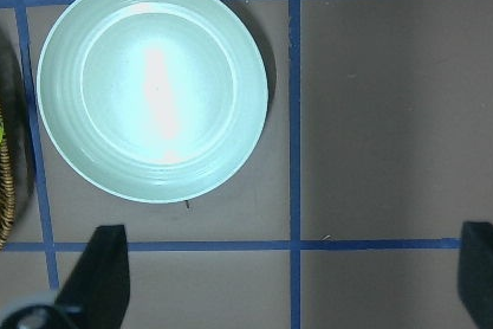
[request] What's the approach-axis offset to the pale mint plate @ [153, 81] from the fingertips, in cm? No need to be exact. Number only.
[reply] 33
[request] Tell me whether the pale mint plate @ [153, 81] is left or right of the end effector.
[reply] left
